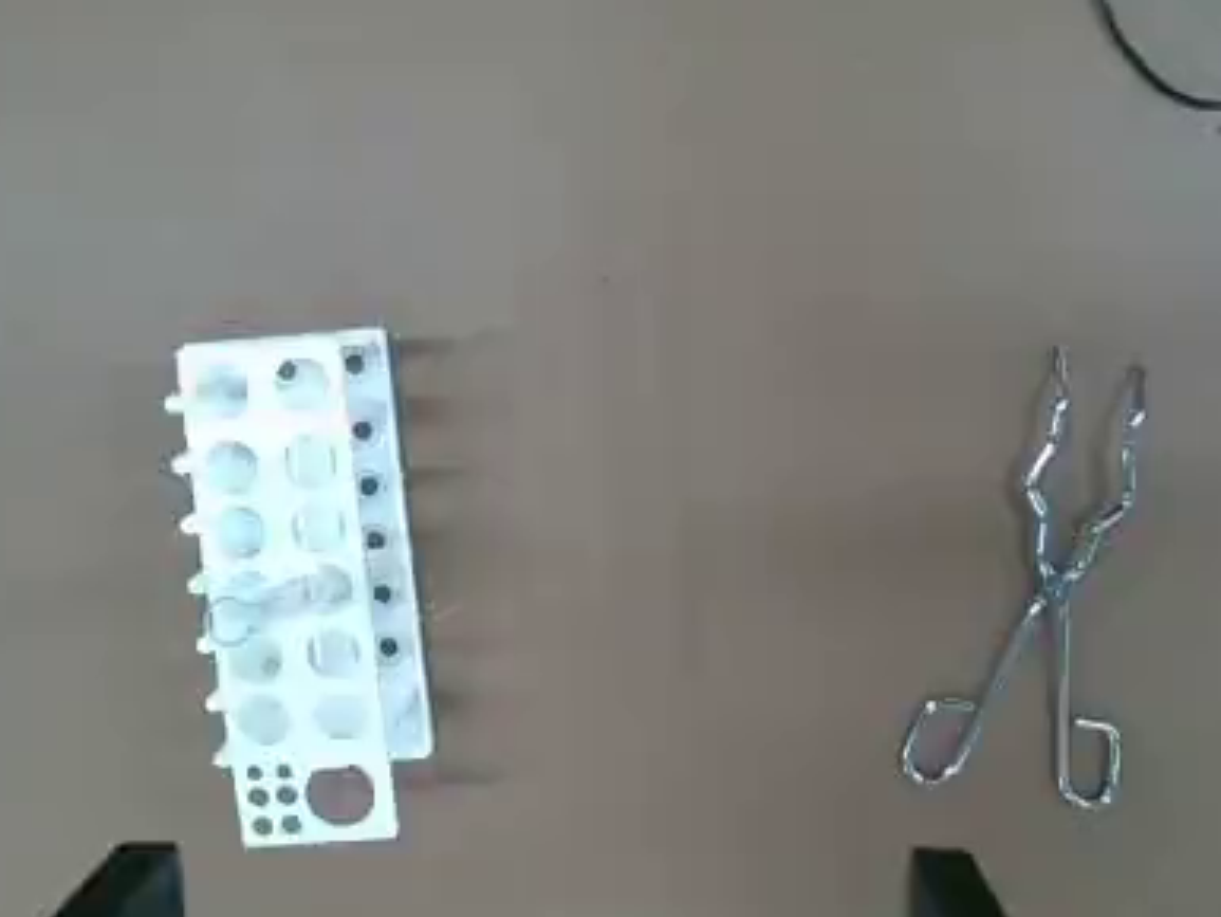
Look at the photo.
[request] I'd like the real length of the test tube rack, please. Use millimeters.
[reply] 224 mm.
[request] The test tube rack — depth? Use millimeters.
[reply] 529 mm.
